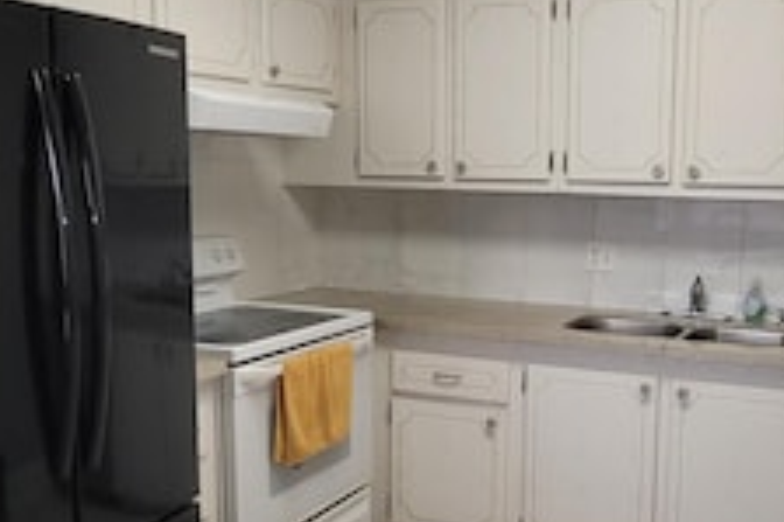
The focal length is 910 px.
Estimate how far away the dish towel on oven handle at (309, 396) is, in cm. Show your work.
Opposite edges: (315, 346), (312, 461)
Actual size ≈ 35.2 cm
Size in pixels = sqrt((315 - 312)^2 + (461 - 346)^2) = 115 px
Distance = focal length * actual size / size in pixels = 910 * 35.2 / 115 = 278.5 cm
